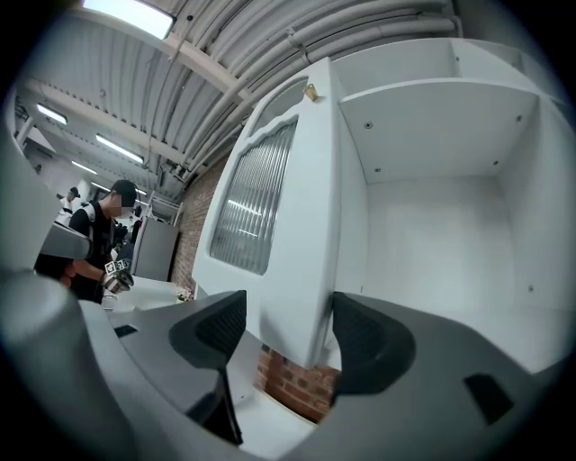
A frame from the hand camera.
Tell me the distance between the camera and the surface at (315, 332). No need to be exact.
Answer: 8 cm
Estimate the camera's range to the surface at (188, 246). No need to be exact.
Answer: 133 cm
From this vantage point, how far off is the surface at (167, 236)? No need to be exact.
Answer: 158 cm
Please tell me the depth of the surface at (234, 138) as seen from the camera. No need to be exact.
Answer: 134 cm
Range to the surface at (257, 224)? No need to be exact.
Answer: 17 cm
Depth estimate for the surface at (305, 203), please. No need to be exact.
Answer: 12 cm
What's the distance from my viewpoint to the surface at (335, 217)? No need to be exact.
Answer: 10 cm
